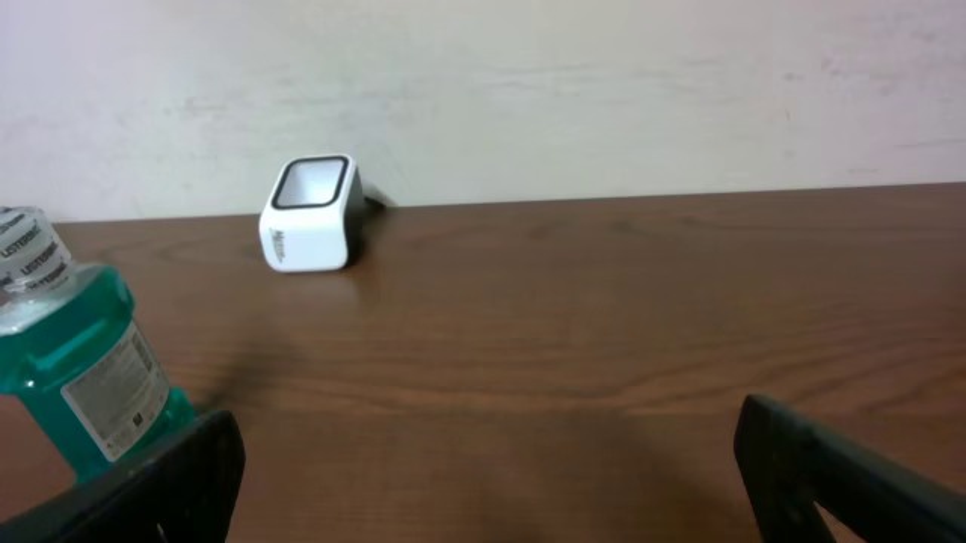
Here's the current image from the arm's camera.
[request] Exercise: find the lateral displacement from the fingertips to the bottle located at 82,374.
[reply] About 19.9 cm to the left.
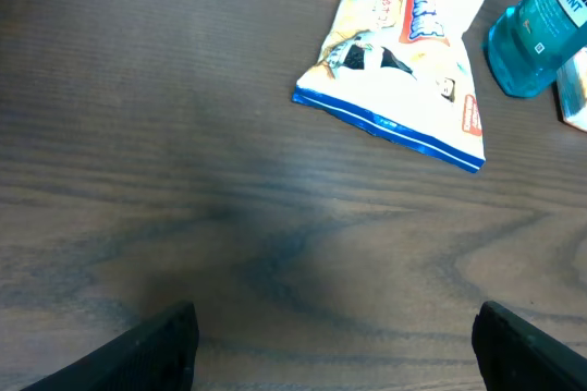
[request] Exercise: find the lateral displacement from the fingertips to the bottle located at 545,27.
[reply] About 15.6 cm to the right.
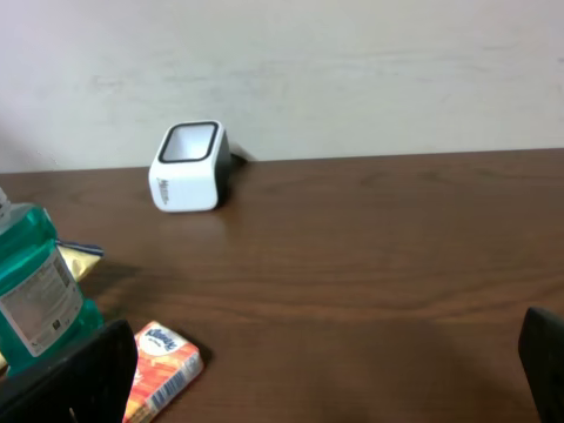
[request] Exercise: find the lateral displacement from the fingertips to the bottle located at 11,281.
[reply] About 19.9 cm to the left.
